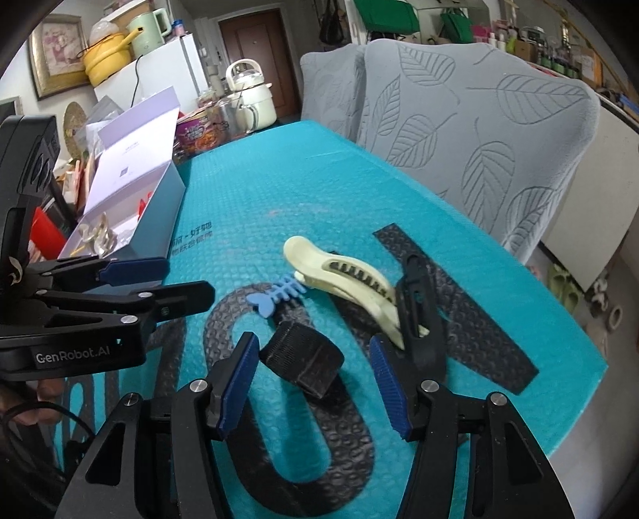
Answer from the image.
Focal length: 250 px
<question>how far away is the spot at 452,271 from the camera in this shot
Answer in millimeters. Use a full sentence.</question>
<answer>Along the camera's viewing axis, the spot at 452,271 is 164mm out.</answer>
<question>Which one is more distant from the lens: the spot at 326,421 or the spot at 374,474? Use a full sentence.</question>
<answer>Given the spot at 326,421 and the spot at 374,474, the farther one from the lens is the spot at 326,421.</answer>
<question>I'd like to know which is nearer the camera: the spot at 238,376 or the spot at 458,324. Use a full sentence.</question>
<answer>Checking the spot at 238,376 against the spot at 458,324, the one with less depth is the spot at 238,376.</answer>
